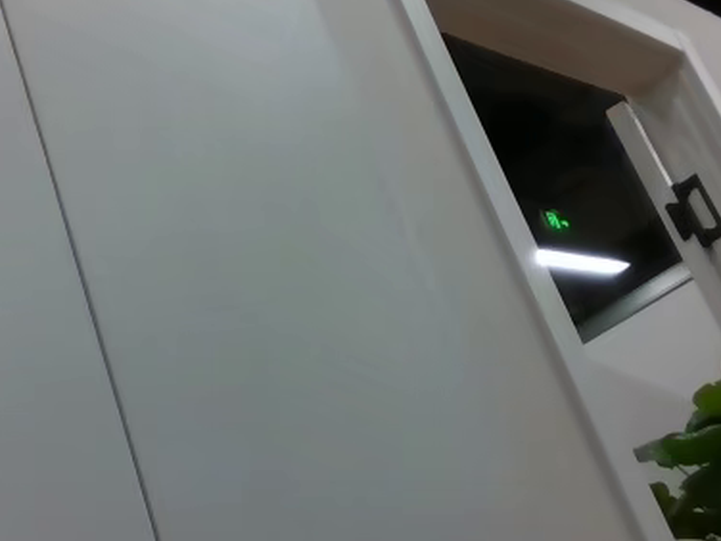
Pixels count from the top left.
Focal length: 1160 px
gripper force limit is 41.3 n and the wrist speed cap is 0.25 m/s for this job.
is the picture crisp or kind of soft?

it's kind of soft and a bit grainy, without much fine detail.

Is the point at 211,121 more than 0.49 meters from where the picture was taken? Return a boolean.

True

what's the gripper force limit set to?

the gripper force limit is 41.3 n.

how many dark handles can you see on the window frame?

there's one dark handle.

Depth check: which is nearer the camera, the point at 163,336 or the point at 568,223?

The point at 163,336 is in front.

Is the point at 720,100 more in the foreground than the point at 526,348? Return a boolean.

False

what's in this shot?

a tilted view of a pale wall with a thin dark seam, a recessed window with dark glass showing a bright strip of light and a small green glow, and some green leaves in the lower right corner.

